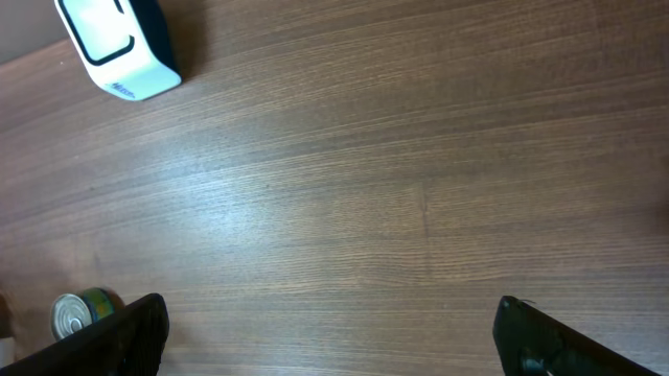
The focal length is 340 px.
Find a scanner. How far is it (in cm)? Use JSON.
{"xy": [116, 47], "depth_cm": 36.8}
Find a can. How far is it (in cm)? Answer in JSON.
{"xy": [78, 314], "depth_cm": 43.1}
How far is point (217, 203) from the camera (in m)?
0.408
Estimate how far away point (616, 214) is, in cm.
29.3
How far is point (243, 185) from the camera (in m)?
0.398
